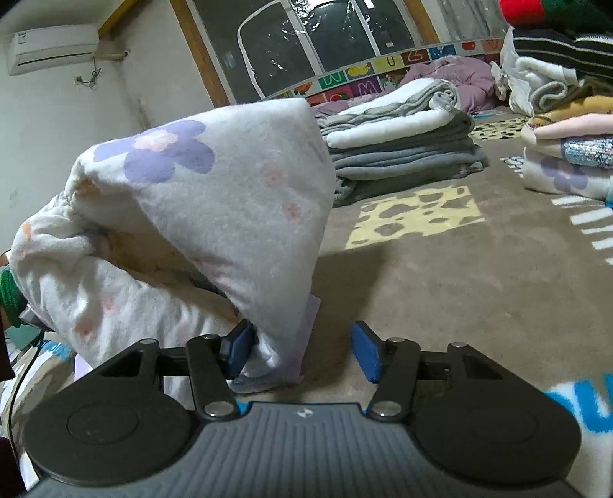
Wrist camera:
does the point at (376, 105) exceed 50 cm in distance from the camera
Yes or no?
No.

does the point at (71, 236) exceed 20 cm in distance from the camera
Yes or no?
No.

does the point at (399, 180) exceed 20 cm in distance from the camera
Yes or no?
Yes.

does the point at (463, 51) exceed 50 cm in distance from the camera
Yes or no?
Yes.

does the point at (106, 74) exceed 300 cm in distance from the camera
Yes or no?
No.

does the point at (168, 485) exceed 2.1 cm in distance from the camera
Yes or no?
Yes.

